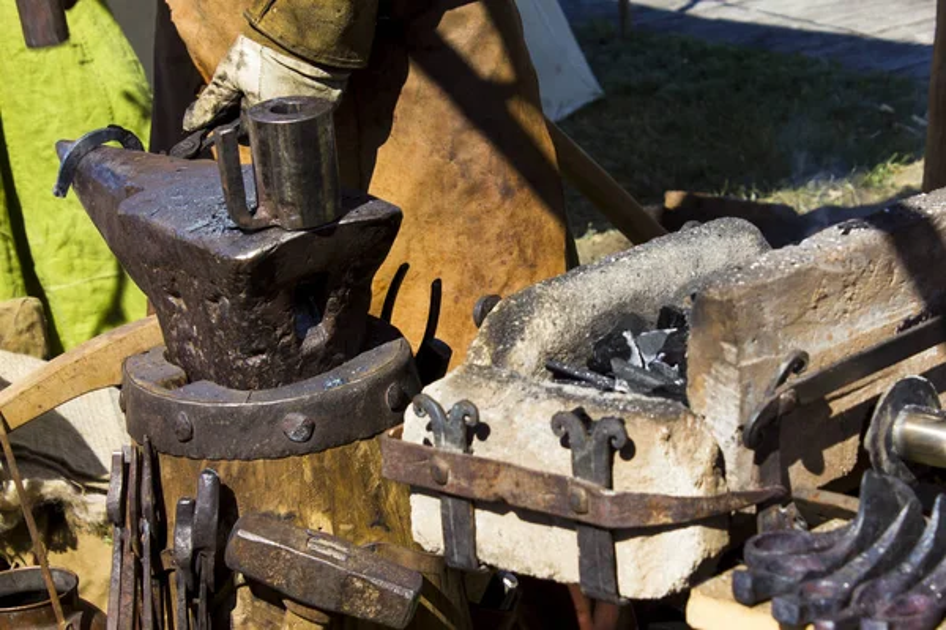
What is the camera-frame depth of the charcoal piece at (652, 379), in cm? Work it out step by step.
Opposite edges: (611, 370), (685, 396)
Physical size across the line of sight ≈ 6.0 cm
Size in pixels = √((685 − 611)² + (396 − 370)²) = 78 px
Focal length ≈ 2420 px
Depth = focal length × physical size / size in pixels = 2420 × 6.0 / 78 = 186.2 cm
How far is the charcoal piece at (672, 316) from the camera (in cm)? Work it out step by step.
Opposite edges: (658, 317), (687, 317)
Physical size across the line of sight ≈ 2.4 cm
Size in pixels = 687 − 658 = 29 px
Depth = focal length × physical size / size in pixels = 2420 × 2.4 / 29 = 200.3 cm
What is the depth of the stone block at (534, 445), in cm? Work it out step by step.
Opposite edges: (411, 495), (717, 552)
Physical size across the line of sight ≈ 22.7 cm
Size in pixels = √((717 − 411)² + (552 − 495)²) = 311 px
Depth = focal length × physical size / size in pixels = 2420 × 22.7 / 311 = 176.6 cm
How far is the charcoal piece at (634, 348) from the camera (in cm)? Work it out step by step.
Opposite edges: (630, 330), (638, 367)
Physical size across the line of sight ≈ 3.0 cm
Size in pixels = √((638 − 630)² + (367 − 330)²) = 38 px
Depth = focal length × physical size / size in pixels = 2420 × 3.0 / 38 = 191.1 cm
